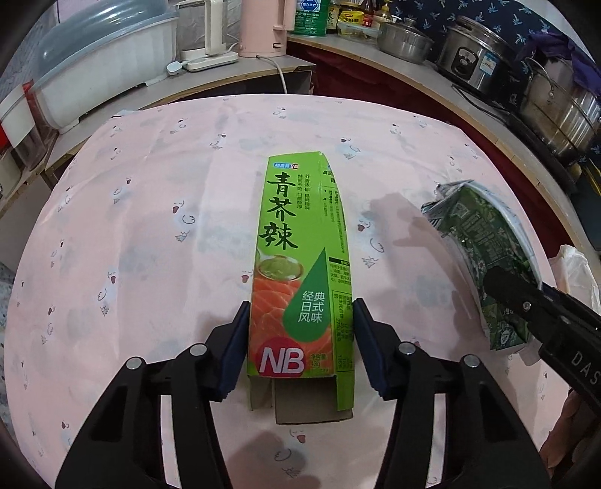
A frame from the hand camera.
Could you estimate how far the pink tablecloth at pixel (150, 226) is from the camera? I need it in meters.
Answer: Roughly 0.154 m
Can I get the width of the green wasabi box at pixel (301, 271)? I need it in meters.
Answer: Roughly 0.051 m
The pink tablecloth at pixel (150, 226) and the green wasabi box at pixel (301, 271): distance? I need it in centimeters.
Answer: Roughly 12.7 cm
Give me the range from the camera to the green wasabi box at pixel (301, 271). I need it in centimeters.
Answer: Roughly 11.8 cm
